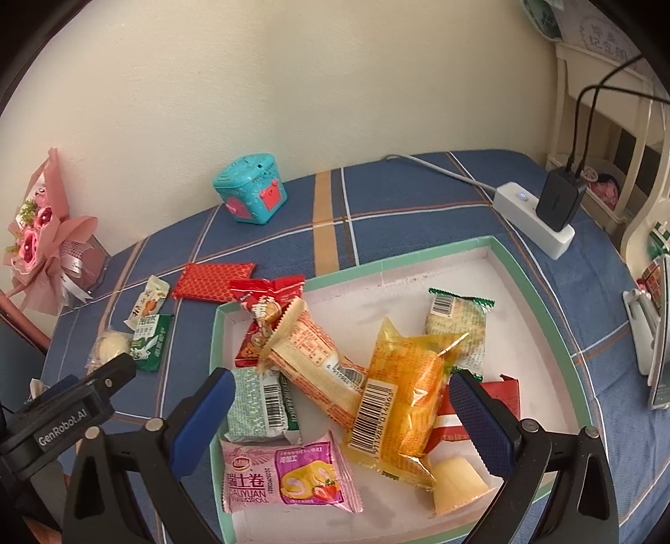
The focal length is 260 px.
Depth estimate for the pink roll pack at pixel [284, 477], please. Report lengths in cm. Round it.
14 centimetres.
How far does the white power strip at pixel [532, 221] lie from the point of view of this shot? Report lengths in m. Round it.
0.23 metres.
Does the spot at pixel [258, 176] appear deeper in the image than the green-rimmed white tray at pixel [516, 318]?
Yes.
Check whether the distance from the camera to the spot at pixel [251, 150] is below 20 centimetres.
No.
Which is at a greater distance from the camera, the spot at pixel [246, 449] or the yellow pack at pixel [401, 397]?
The spot at pixel [246, 449].
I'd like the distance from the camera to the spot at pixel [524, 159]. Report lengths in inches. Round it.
14 inches.
